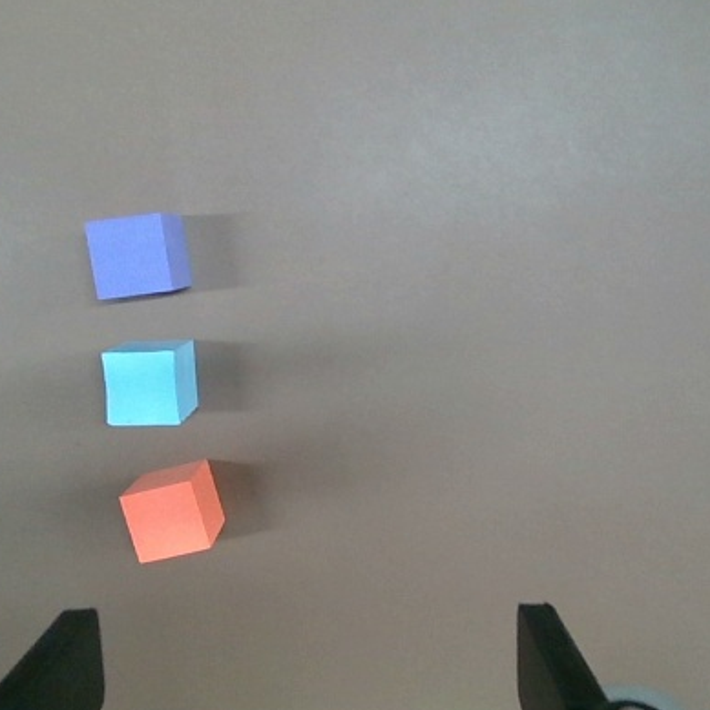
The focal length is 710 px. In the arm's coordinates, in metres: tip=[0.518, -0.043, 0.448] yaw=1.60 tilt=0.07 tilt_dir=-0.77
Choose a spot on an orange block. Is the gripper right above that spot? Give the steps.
Orange block: pixel (172, 504)
Going straight down, the gripper lands at: (363, 345)
Gap right in the picture: about -0.156 m
Gap up in the picture: about -0.122 m
Picture right, in the arm's axes = (cos(yaw), sin(yaw)) = (cos(1.60), sin(1.60)) = (-0.029, 1.000)
Picture up, in the arm's axes = (-sin(yaw), cos(yaw)) = (-1.000, -0.029)
Move = gap right * picture right + gap up * picture up = -0.156 * (-0.029, 1.000) + (-0.122) * (-1.000, -0.029) = (0.127, -0.152) m
New position = tip + move = (0.518, -0.043) + (0.127, -0.152) = (0.645, -0.195) m
Length of the move = sqrt(0.127^2 + (-0.152)^2) = 0.198 m
Lined up (within 0.02 m)? 0.198 >= 0.02, so no
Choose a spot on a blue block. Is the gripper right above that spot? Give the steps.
Blue block: pixel (139, 252)
Going straight down, the gripper lands at: (363, 345)
Gap right in the picture: about -0.169 m
Gap up in the picture: about 0.082 m
Picture right, in the arm's axes = (cos(yaw), sin(yaw)) = (cos(1.60), sin(1.60)) = (-0.029, 1.000)
Picture up, in the arm's axes = (-sin(yaw), cos(yaw)) = (-1.000, -0.029)
Move = gap right * picture right + gap up * picture up = -0.169 * (-0.029, 1.000) + 0.082 * (-1.000, -0.029) = (-0.077, -0.171) m
New position = tip + move = (0.518, -0.043) + (-0.077, -0.171) = (0.441, -0.214) m
Length of the move = sqrt((-0.077)^2 + (-0.171)^2) = 0.188 m
Lined up (within 0.02 m)? 0.188 >= 0.02, so no
